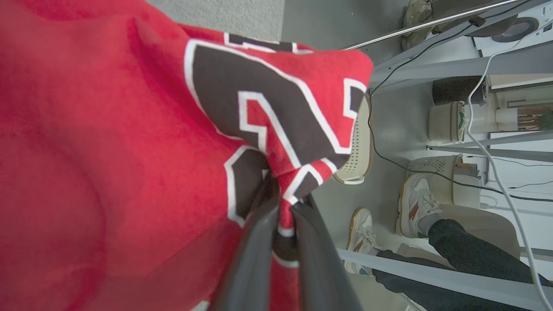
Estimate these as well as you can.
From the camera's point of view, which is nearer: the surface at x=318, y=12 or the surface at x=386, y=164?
the surface at x=318, y=12

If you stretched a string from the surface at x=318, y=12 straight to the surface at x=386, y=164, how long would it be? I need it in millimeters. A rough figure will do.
870 mm

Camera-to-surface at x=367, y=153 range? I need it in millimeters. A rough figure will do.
831 mm

